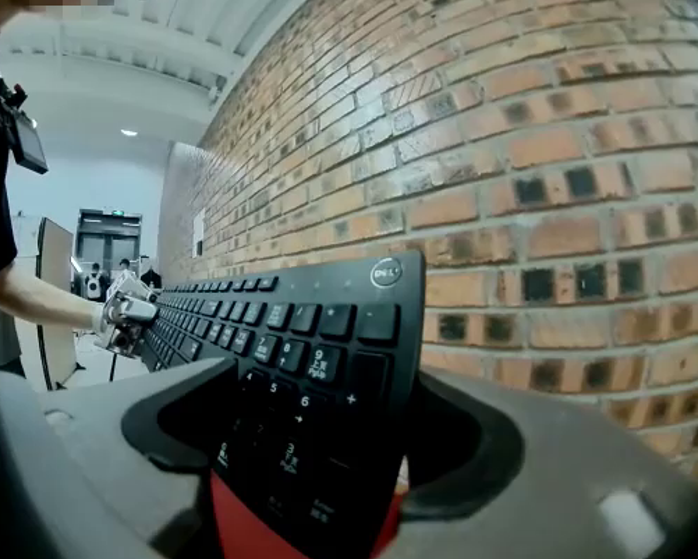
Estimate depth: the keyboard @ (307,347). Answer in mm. 104 mm
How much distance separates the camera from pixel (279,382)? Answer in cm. 10.2 cm
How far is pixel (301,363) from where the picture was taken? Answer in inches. 4.0 in
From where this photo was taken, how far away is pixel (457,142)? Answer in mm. 287 mm
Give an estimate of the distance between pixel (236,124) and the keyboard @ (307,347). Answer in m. 1.249 m
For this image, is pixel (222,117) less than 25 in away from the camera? No
